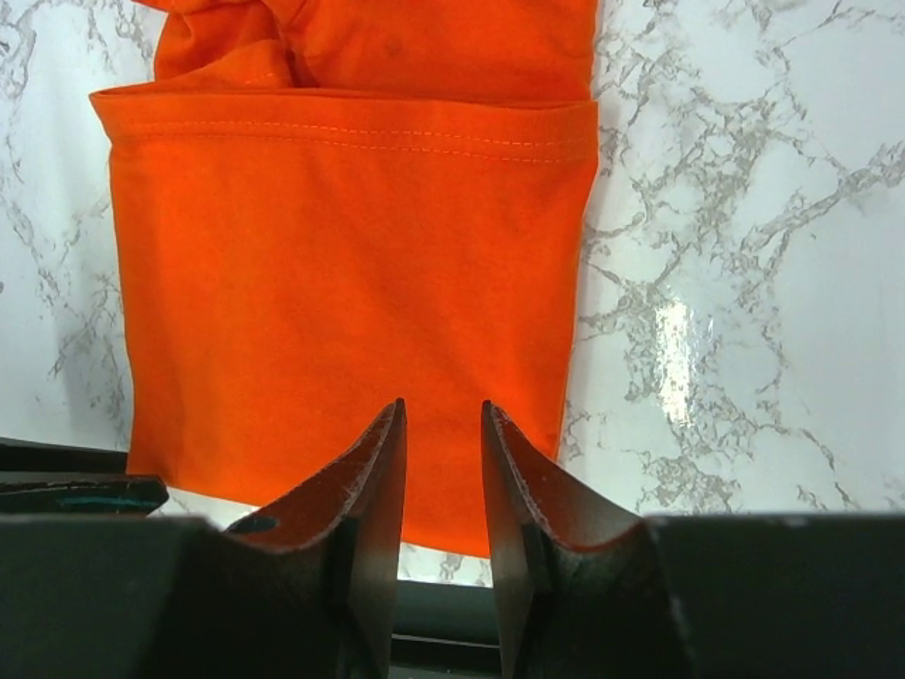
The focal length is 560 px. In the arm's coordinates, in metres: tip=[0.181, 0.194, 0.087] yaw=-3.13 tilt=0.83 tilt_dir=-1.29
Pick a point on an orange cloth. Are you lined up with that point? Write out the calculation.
Orange cloth: pixel (349, 180)
Going straight down, the gripper lands at: (492, 381)
Gap right in the image ≈ -0.049 m
Gap up in the image ≈ 0.077 m
Image right, in the arm's axes = (cos(yaw), sin(yaw)) = (cos(-3.13), sin(-3.13)) = (-1.000, -0.012)
Image up, in the arm's axes = (-sin(yaw), cos(yaw)) = (0.012, -1.000)
Move = gap right × image right + gap up × image up = -0.049 × (-1.000, -0.012) + 0.077 × (0.012, -1.000) = (0.050, -0.076) m
Goal = tip + move = (0.181, 0.194) + (0.050, -0.076) = (0.231, 0.118) m
Distance to move = √(0.050² + (-0.076)²) = 0.091 m
Lined up (within 0.02 m)? 0.091 ≥ 0.02, so no
